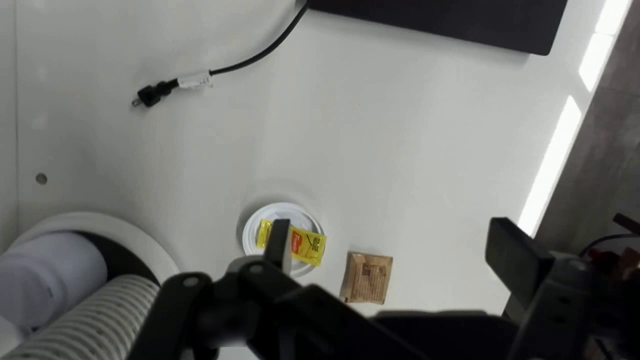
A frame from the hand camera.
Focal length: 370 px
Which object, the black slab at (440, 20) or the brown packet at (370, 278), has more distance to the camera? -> the brown packet
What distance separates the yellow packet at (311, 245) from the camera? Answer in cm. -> about 40 centimetres
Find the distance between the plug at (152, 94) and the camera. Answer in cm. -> about 38 centimetres
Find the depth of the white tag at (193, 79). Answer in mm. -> about 376 millimetres
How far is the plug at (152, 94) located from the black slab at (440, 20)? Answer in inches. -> about 11 inches
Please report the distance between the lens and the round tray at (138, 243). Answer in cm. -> about 42 centimetres
